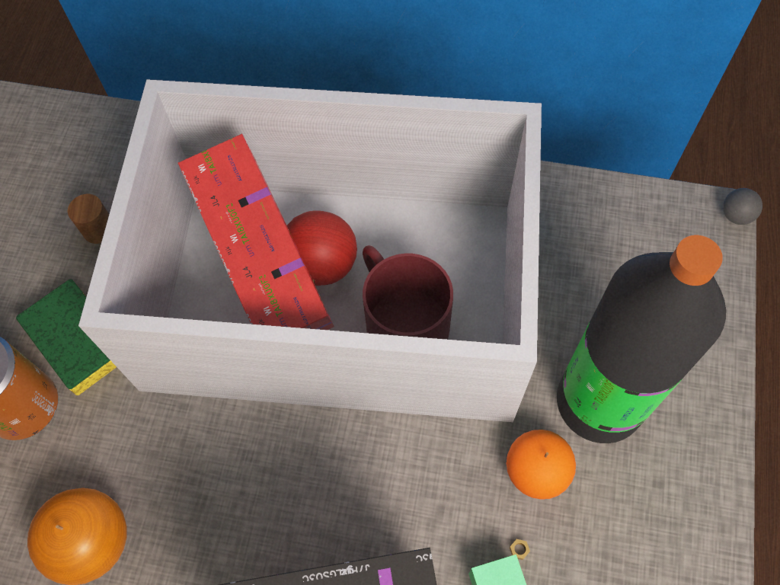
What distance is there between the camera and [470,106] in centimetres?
77.4

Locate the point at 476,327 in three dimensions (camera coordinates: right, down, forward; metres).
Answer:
(0.090, 0.037, 0.858)

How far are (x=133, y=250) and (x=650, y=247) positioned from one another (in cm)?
53.9

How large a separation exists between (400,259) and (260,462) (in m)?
0.242

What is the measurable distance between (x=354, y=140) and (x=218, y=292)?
0.220 metres

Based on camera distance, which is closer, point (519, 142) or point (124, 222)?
point (124, 222)

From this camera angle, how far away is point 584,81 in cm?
126.8

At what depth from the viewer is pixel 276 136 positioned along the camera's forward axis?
838mm

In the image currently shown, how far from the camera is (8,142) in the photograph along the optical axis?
38.44 inches

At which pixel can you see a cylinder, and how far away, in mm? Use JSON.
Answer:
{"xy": [89, 217], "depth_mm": 877}

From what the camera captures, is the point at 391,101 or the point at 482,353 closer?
the point at 482,353

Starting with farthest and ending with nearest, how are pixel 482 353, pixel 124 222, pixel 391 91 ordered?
pixel 391 91 > pixel 124 222 > pixel 482 353

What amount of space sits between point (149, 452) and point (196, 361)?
136mm

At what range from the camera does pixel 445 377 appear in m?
0.716

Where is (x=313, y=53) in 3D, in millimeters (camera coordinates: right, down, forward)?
(-124, -387, 1333)

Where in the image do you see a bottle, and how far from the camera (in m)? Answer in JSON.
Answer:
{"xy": [643, 340], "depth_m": 0.593}

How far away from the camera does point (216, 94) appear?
786 millimetres

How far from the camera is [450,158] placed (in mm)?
845

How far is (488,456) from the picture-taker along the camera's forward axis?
2.632 ft
